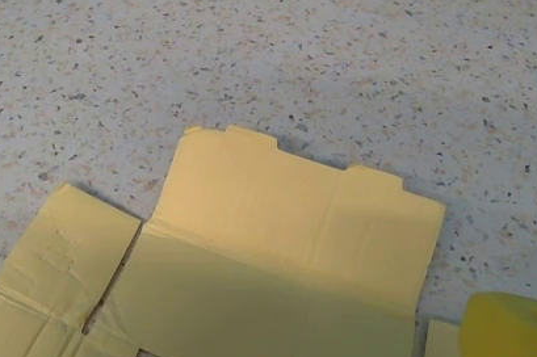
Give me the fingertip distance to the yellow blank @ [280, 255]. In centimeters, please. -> Approximately 9.6 cm.
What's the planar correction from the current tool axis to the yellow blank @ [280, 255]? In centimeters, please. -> Right: 2.8 cm, down: 5.0 cm.
